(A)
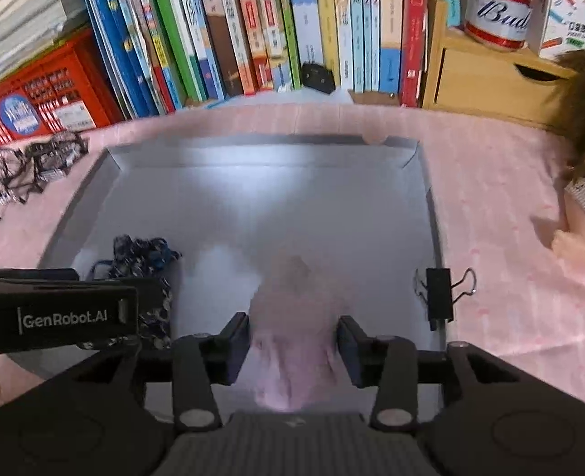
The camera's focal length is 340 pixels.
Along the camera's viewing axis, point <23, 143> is 16 in out.
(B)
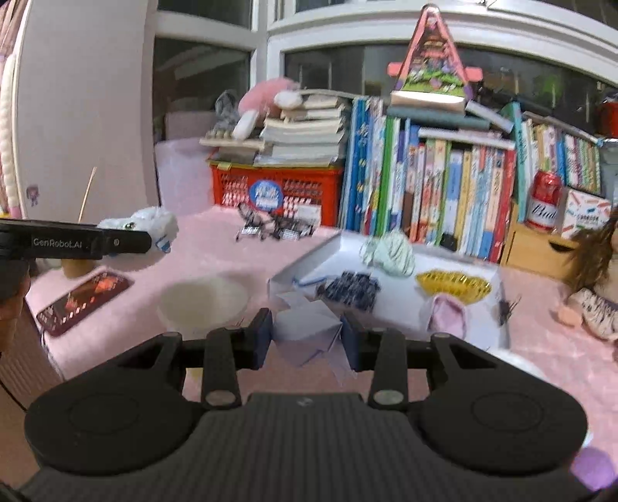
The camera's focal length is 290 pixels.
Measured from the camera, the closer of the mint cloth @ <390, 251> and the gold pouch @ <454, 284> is the gold pouch.
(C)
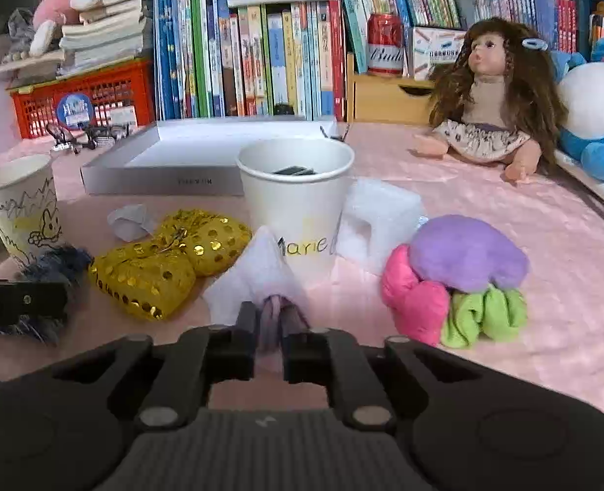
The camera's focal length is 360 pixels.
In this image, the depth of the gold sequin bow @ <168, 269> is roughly 8 in.
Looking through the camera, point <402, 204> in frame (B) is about 23 in away.
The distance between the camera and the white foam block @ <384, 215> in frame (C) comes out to 10 in.
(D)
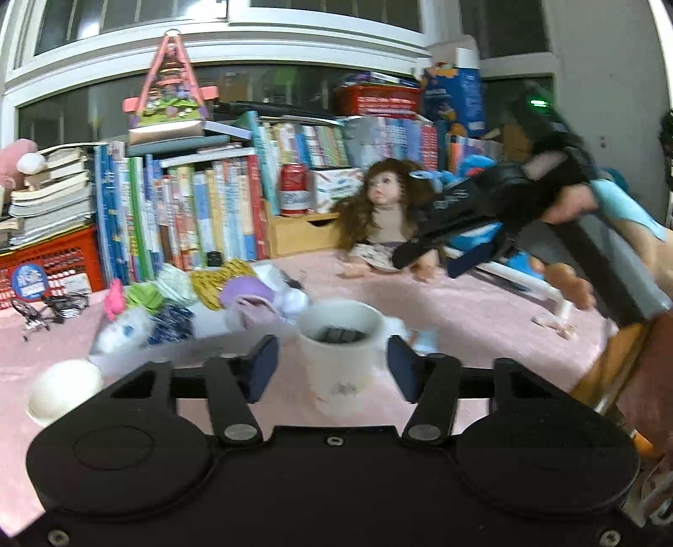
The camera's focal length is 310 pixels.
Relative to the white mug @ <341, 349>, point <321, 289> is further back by 12 in.
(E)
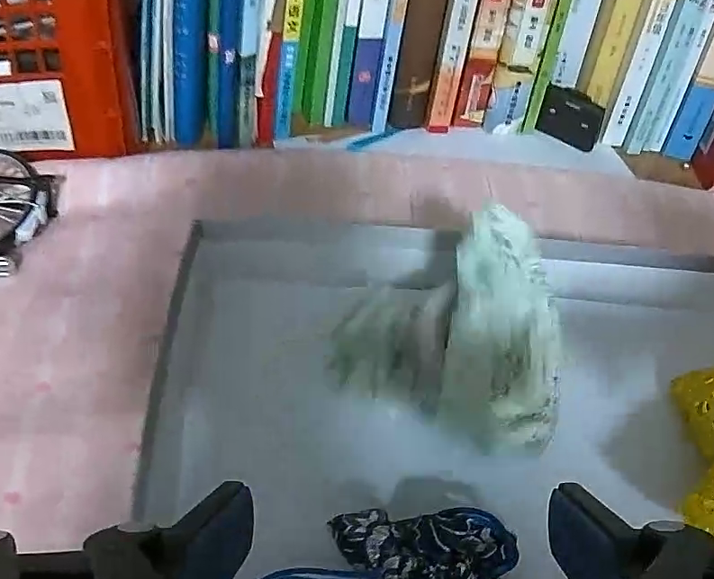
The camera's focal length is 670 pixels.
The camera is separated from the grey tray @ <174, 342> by 9 in.
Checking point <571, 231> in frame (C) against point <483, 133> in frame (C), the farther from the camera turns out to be point <483, 133> in frame (C).
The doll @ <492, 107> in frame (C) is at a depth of 17 in.
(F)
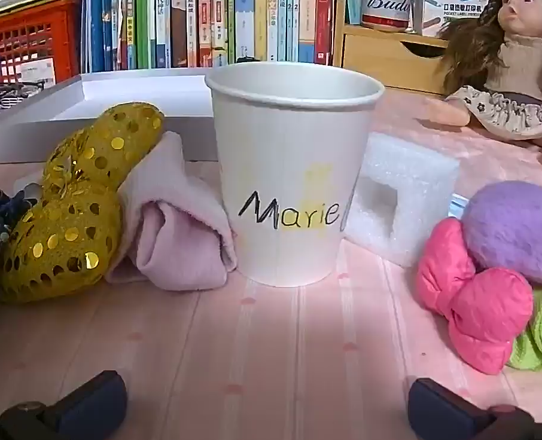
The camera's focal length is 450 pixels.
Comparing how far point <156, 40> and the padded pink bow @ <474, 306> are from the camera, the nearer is the padded pink bow @ <474, 306>.
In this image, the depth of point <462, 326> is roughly 6 in.
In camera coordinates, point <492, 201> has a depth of 6 in.
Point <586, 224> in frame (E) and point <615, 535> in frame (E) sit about 10 in from each other.
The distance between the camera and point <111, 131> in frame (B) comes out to 19 in.
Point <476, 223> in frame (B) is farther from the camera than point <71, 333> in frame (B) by 10 in.
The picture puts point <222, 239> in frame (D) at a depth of 26 in.
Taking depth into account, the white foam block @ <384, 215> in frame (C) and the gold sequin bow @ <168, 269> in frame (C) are 6 in apart.
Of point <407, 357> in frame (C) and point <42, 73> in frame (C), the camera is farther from point <42, 73> in frame (C).
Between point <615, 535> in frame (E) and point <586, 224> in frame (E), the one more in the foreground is point <615, 535> in frame (E).
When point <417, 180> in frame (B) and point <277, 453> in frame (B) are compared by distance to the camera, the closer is point <277, 453> in frame (B).
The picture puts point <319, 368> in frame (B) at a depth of 11 in.
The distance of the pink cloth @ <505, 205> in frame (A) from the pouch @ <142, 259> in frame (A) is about 12 in.
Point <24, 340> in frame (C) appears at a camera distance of 8 in.
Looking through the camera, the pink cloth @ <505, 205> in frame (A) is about 10 in away.
